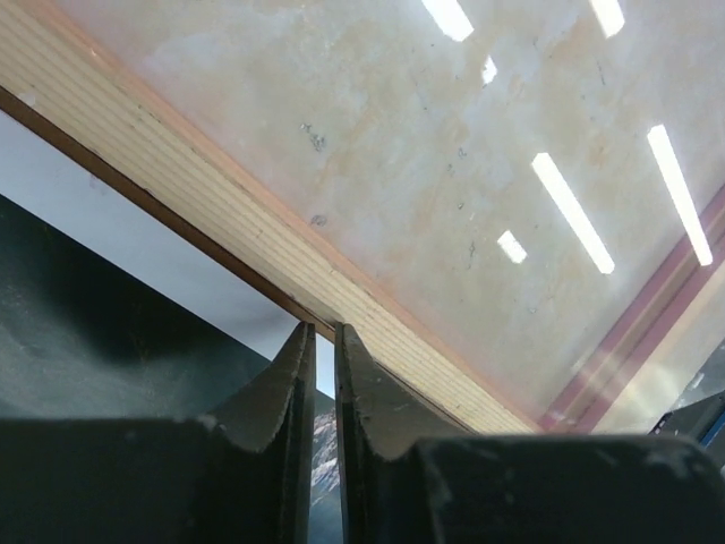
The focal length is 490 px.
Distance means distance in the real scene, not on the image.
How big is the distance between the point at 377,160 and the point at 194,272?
6.9 centimetres

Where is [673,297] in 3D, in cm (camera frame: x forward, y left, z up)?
(26.4, -16.0, -1.3)

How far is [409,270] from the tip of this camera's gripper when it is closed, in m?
0.048

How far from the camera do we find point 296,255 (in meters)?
0.134

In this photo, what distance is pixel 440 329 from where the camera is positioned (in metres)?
0.201

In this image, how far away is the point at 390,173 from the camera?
0.538ft

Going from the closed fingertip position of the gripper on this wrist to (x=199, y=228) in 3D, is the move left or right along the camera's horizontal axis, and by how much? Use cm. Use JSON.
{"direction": "left", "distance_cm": 2.9}

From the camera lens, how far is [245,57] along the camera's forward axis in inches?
5.05

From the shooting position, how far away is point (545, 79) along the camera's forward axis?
18.4 cm

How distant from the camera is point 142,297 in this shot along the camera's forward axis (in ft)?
0.419

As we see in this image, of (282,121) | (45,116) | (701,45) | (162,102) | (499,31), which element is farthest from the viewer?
(701,45)

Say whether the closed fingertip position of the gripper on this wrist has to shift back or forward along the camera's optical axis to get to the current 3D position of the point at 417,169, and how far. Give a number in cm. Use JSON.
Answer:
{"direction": "forward", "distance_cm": 2.0}

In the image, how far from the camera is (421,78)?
158 millimetres

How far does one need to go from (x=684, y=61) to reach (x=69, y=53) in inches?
9.44

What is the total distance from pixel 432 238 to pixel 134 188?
10.7 centimetres

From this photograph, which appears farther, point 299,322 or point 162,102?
point 299,322

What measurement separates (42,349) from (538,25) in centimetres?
18.7

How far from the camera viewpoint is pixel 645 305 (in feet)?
0.870

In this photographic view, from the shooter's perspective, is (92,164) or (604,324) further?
(604,324)

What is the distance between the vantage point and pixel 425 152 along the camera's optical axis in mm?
168

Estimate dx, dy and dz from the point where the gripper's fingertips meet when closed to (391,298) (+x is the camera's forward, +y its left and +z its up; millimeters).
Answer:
(32, -22, 10)

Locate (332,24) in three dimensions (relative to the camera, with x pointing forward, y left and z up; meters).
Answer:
(0.137, 0.009, 0.070)

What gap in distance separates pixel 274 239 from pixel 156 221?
3.0 cm

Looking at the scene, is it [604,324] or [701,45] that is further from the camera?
[604,324]

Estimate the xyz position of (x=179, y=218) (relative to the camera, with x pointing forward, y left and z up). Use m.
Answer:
(0.119, 0.046, 0.013)

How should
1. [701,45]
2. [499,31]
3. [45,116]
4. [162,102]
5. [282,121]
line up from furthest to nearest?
[701,45], [499,31], [282,121], [162,102], [45,116]

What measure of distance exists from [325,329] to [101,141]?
0.080 metres
